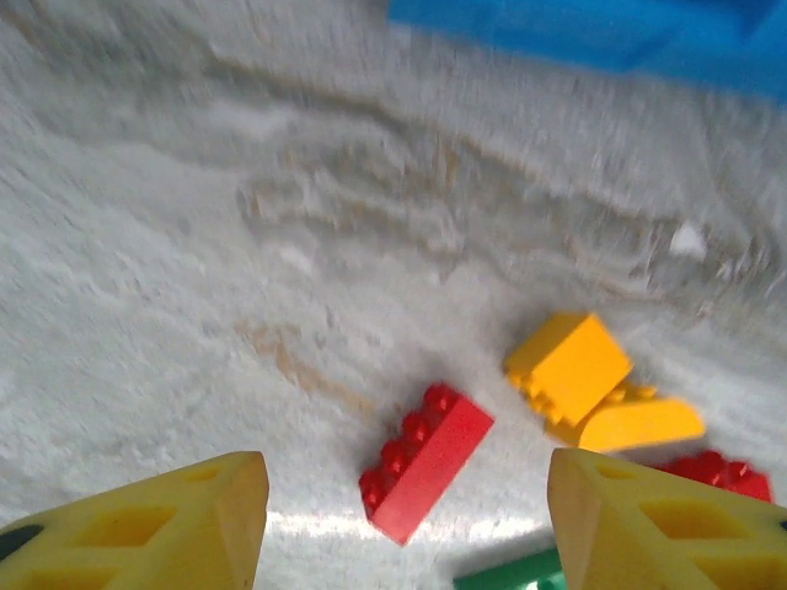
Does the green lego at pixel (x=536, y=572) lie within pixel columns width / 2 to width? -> Yes.
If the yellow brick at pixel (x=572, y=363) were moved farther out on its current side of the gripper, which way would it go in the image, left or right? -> Right.
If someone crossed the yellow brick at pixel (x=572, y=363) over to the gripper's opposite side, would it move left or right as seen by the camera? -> Left.
